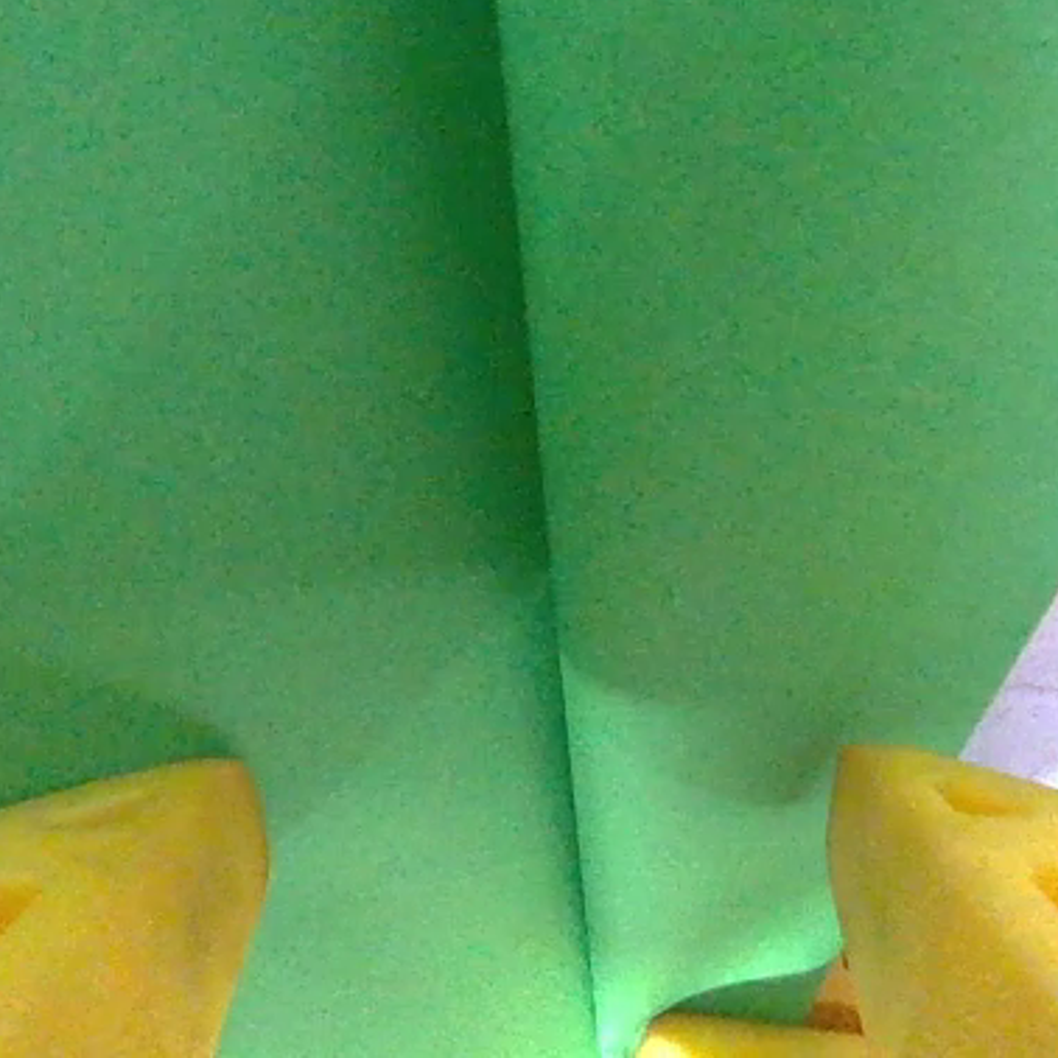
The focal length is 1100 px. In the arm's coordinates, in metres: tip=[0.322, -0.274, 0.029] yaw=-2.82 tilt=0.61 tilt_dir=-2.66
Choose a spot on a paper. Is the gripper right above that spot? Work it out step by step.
Paper: at (202, 275)
Spot straight below the gripper: (460, 738)
Gap right in the image ≈ -0.018 m
Gap up in the image ≈ 0.046 m
Image right, in the arm's axes = (cos(yaw), sin(yaw)) = (cos(-2.82), sin(-2.82)) = (-0.949, -0.316)
Image up, in the arm's axes = (-sin(yaw), cos(yaw)) = (0.316, -0.949)
Move = gap right × image right + gap up × image up = -0.018 × (-0.949, -0.316) + 0.046 × (0.316, -0.949) = (0.032, -0.038) m
Target = tip + move = (0.322, -0.274) + (0.032, -0.038) = (0.354, -0.312) m
Length of the move = √(0.032² + (-0.038)²) = 0.050 m
Lined up (within 0.02 m)? 0.050 ≥ 0.02, so no
